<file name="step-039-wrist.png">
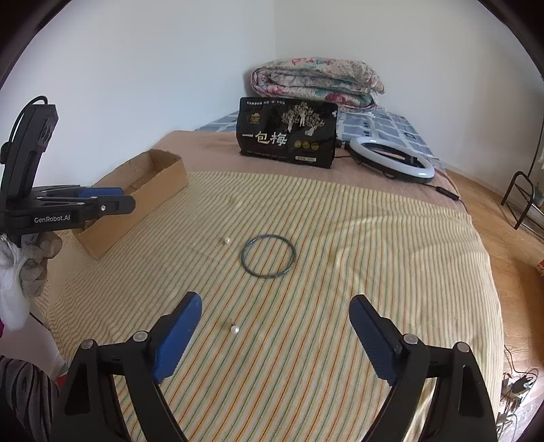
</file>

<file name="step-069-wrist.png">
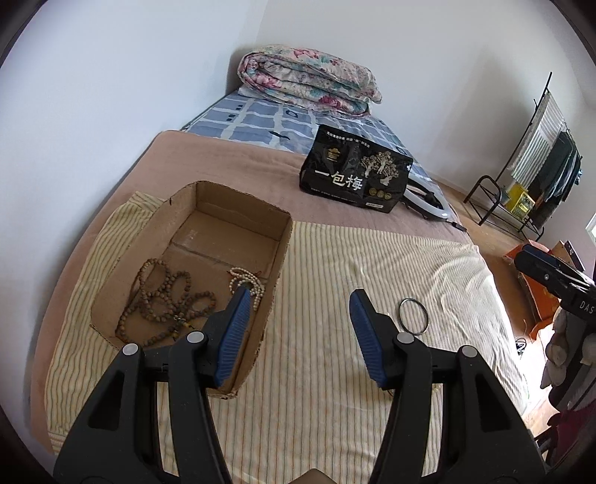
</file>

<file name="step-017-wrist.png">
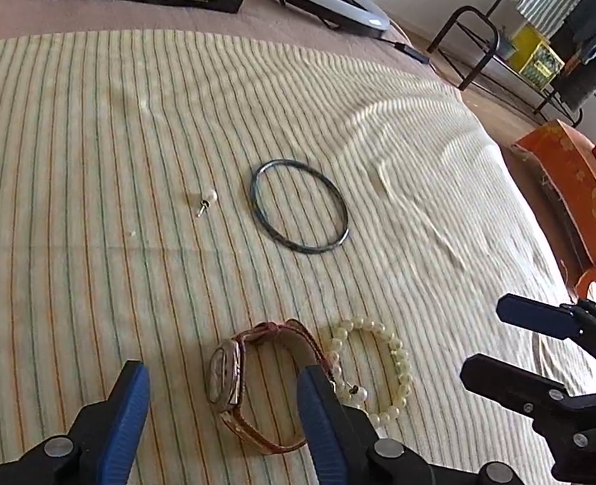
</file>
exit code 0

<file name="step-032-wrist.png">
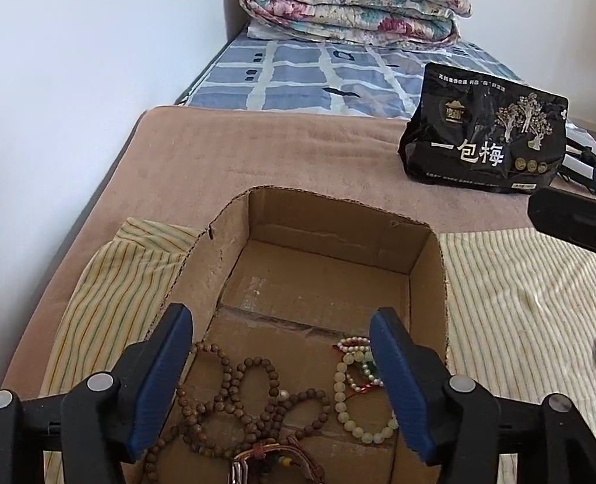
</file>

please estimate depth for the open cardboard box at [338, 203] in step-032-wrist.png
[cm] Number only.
29.0
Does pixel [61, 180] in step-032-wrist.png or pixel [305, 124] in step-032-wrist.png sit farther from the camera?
pixel [305, 124] in step-032-wrist.png
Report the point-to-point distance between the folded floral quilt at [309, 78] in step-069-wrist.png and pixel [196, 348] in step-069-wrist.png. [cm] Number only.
118.0
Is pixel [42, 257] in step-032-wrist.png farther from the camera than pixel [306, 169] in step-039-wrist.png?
no
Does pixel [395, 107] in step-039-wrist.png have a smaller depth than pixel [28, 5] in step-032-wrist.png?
no
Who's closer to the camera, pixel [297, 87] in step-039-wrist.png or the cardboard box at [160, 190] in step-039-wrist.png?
cardboard box at [160, 190] in step-039-wrist.png
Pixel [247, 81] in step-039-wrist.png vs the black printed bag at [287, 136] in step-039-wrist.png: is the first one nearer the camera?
no
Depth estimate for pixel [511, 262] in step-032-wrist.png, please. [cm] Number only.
33.6
